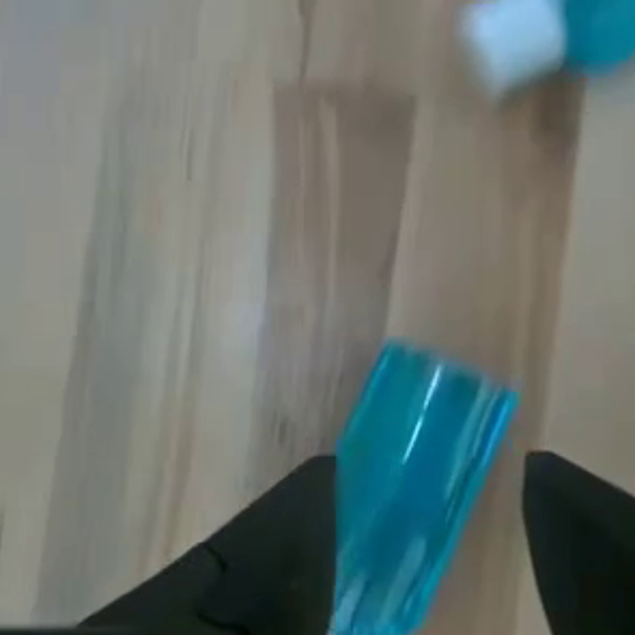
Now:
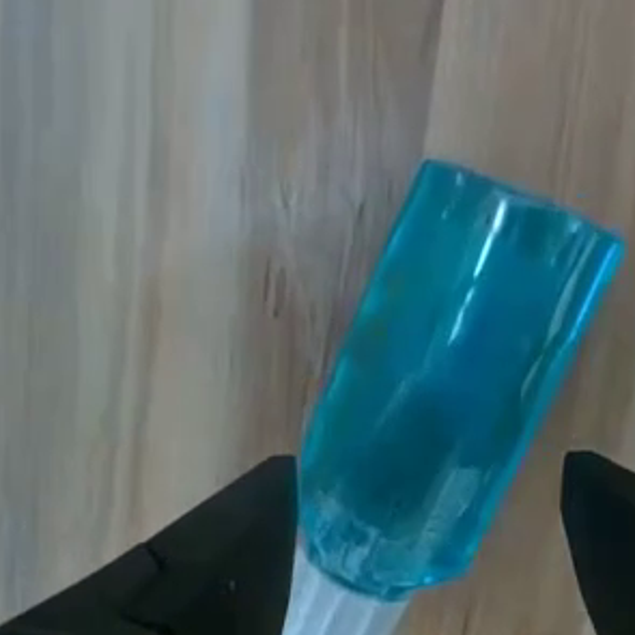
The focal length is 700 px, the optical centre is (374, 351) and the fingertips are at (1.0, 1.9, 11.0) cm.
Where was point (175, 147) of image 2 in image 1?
[211, 331]
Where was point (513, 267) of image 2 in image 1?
[445, 412]
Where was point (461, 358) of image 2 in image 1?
[412, 473]
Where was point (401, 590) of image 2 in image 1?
out of view
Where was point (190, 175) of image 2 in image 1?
[221, 350]
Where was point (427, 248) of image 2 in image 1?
[389, 400]
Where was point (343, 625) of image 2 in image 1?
out of view
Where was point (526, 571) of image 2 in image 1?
out of view
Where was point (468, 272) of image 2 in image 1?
[416, 416]
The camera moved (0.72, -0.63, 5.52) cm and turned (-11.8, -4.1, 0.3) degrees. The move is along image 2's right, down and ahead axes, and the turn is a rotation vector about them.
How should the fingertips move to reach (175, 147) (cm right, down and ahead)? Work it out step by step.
Same point in image 1: (211, 331)
Lens distortion: small
Corrected for the turn = (211, 331) rotated by (11.8, 4.1, -0.3) degrees = (259, 186)
Parallax in x = 259 - 175 = 84 px
Pixels from centre = 259 - 374 = -115 px
Depth = (focal length × move right - pixels from centre × move ahead) / parallax = (700 × 0.72 - (-115) × 5.52) / 84 = (504 - (-634.8)) / 84 = 1138.8 / 84 = 13.6 cm
Right of the camera = (x - centre x) × depth / focal length = (175 - 374) × 13.6 / 700 = -3.9 cm
Down from the camera = (y - centre y) × depth / focal length = (147 - 351) × 13.6 / 700 = -4.0 cm
Offset = (right, down, depth) - fingertips = (-3.9, -4.0, 13.6) - (1.0, 1.9, 11.0) = (-4.9, -5.9, 2.6) cm
Between the fingers? no
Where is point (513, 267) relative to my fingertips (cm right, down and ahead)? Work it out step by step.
Same point in image 1: (445, 412)
Lens distortion: small
Corrected for the turn = (445, 412) rotated by (11.8, 4.1, -0.3) degrees = (497, 267)
Parallax in x = 497 - 513 = -16 px
Pixels from centre = 497 - 374 = 123 px
Depth = (focal length × move right - pixels from centre × move ahead) / parallax = (700 × 0.72 - 123 × 5.52) / (-16) = (504 - 678.96) / (-16) = -174.96 / (-16) = 10.9 cm
Right of the camera = (x - centre x) × depth / focal length = (513 - 374) × 10.9 / 700 = 2.2 cm
Down from the camera = (y - centre y) × depth / focal length = (267 - 351) × 10.9 / 700 = -1.3 cm
Offset = (right, down, depth) - fingertips = (2.2, -1.3, 10.9) - (1.0, 1.9, 11.0) = (1.2, -3.2, -0.1) cm
Between the fingers? no
